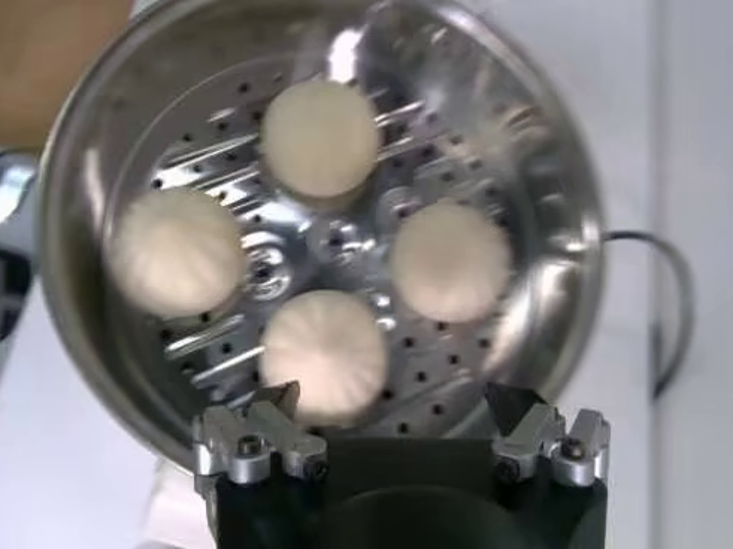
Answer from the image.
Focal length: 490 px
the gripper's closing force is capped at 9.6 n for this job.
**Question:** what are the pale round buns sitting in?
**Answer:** a metal steamer pot

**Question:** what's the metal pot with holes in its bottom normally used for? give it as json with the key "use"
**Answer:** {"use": "steaming food"}

**Question:** So how far away from us is the steamer located at (545, 239) in this picture in inches? Format: JSON
**Answer:** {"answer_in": 11.8}

**Question:** How far does the camera sit from the spot at pixel (623, 114) in inches? Format: JSON
**Answer:** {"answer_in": 22.6}

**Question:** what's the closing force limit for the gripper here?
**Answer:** the closing force is capped at 9.6 n.

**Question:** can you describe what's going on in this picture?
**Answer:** a robot gripper is hovering over a round, shiny metal pot with a perforated bottom, and four pale round buns are sitting inside it. the pot is on a white surface, with a brown patch in the top left corner and a dark cable-like loop off to the right.

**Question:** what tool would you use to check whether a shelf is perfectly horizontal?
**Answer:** a spirit level

